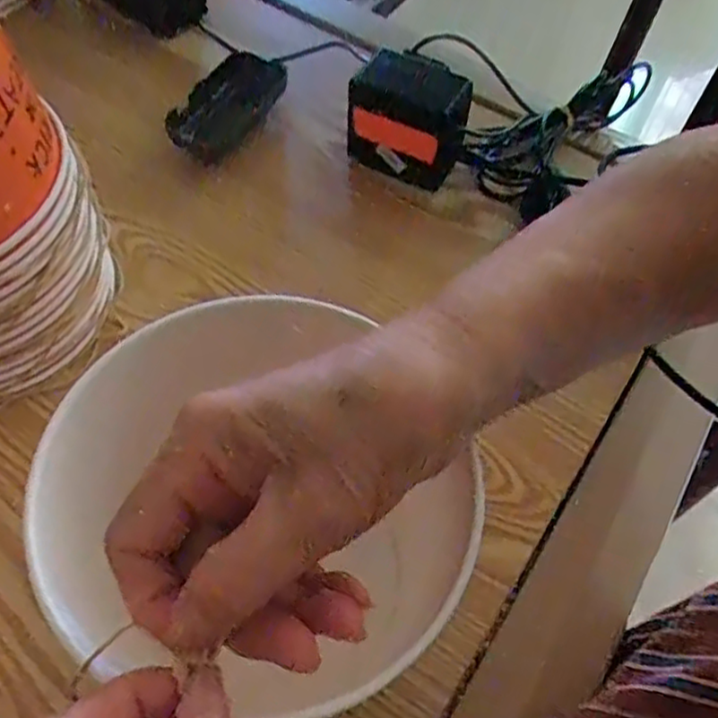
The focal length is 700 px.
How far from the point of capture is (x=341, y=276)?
481 millimetres

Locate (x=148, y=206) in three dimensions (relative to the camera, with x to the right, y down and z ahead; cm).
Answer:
(-15.1, -10.9, 50.4)

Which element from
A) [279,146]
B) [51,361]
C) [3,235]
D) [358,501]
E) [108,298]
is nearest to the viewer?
[358,501]

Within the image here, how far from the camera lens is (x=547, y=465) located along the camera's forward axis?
41.0 centimetres

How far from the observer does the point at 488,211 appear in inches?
20.43

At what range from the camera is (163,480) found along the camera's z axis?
20.8 centimetres

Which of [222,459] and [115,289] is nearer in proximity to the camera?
[222,459]

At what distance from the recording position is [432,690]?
34.3 centimetres

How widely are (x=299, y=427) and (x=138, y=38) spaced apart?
529mm

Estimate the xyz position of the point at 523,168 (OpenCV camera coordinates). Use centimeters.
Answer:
(11.5, -13.2, 49.0)

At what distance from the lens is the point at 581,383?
1.371 feet

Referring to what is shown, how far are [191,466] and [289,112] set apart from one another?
418 mm

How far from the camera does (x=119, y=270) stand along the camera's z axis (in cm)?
47.1

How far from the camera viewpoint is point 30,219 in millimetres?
352

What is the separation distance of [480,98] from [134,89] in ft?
0.924

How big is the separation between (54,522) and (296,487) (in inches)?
4.11

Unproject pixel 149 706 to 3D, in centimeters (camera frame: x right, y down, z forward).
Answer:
(-6.0, 10.0, 20.1)

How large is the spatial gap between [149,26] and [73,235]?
1.042 ft

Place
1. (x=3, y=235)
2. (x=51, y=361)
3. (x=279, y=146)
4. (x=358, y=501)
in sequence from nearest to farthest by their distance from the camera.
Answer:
(x=358, y=501)
(x=3, y=235)
(x=51, y=361)
(x=279, y=146)

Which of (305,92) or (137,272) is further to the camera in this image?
(305,92)

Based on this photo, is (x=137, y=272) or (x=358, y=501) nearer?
(x=358, y=501)

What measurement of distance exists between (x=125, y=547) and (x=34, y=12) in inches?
22.54

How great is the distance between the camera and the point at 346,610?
22.7cm
